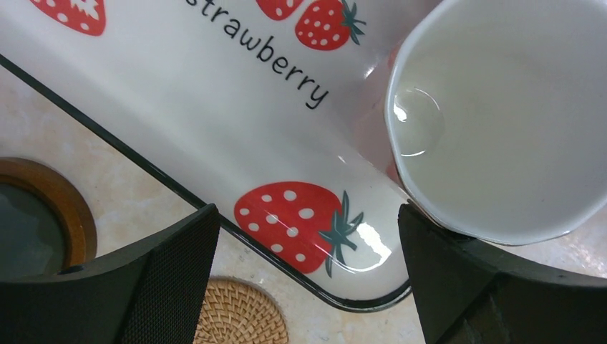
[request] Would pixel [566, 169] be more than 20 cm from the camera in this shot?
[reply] no
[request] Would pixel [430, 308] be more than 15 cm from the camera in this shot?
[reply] no
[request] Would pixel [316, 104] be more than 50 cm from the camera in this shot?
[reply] no
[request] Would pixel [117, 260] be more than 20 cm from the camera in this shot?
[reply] no
